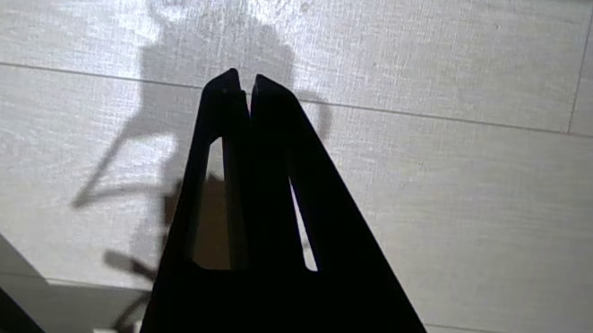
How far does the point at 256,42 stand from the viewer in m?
0.502

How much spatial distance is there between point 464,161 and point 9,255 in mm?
426

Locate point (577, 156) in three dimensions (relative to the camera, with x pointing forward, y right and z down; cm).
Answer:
(57.2, 25.2, -1.2)

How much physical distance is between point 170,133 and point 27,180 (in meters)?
0.137

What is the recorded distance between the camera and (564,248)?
0.590 metres

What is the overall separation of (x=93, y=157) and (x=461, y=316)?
0.375 m

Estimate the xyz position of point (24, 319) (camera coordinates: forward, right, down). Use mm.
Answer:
(523, -255, 144)

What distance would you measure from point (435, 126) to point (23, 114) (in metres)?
0.370

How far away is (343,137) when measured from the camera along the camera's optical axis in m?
0.533

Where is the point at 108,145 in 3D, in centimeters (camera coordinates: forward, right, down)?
(50.1, -16.8, -1.9)

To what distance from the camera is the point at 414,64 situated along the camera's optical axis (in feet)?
1.736

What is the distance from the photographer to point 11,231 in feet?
1.651

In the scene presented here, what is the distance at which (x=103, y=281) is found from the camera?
20.73 inches

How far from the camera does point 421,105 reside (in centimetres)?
53.8

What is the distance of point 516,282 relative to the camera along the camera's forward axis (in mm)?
590

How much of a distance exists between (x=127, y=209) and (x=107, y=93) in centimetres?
10.7

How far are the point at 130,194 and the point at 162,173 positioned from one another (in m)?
0.036

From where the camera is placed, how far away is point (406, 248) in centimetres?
56.5
